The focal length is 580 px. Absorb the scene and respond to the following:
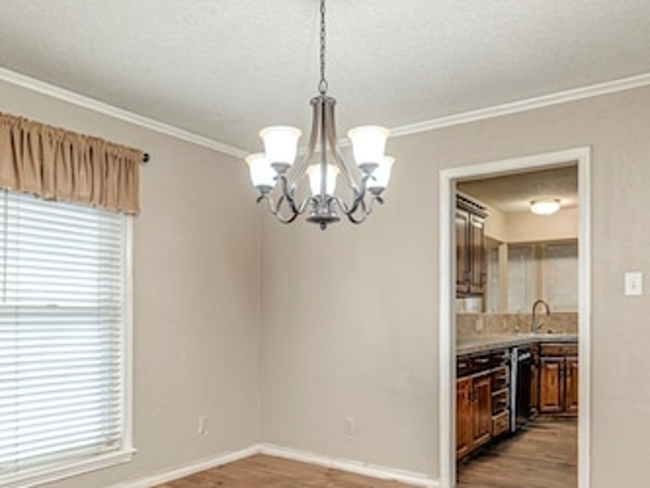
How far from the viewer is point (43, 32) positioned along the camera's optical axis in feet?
9.29

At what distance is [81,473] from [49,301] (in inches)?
42.7

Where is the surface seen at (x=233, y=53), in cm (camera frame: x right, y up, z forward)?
(-48, 96, 308)

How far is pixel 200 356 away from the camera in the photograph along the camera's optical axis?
4.30 m

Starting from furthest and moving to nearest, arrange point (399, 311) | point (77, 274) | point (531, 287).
point (531, 287)
point (399, 311)
point (77, 274)

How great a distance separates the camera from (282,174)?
2475 millimetres

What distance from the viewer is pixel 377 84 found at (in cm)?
348

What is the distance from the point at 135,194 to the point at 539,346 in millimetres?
4861

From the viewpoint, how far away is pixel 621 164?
11.3ft

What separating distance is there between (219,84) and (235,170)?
4.42 ft

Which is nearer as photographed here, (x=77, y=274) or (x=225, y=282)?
(x=77, y=274)

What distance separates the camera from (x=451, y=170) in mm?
4045

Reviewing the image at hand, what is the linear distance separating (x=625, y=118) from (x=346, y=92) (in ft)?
5.23

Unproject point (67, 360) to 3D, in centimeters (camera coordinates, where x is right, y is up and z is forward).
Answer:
(-158, -71, 344)

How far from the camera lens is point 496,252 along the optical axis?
7859mm

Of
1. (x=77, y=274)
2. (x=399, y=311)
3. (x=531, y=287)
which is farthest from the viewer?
(x=531, y=287)

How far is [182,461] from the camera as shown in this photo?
4075mm

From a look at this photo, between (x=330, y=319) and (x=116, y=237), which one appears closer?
(x=116, y=237)

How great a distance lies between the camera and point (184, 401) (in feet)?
13.6

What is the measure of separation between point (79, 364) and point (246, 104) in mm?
1939

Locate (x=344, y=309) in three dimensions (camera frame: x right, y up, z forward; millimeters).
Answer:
(141, -513, 4432)

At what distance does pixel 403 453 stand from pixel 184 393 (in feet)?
5.39

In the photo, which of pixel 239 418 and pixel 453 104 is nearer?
pixel 453 104
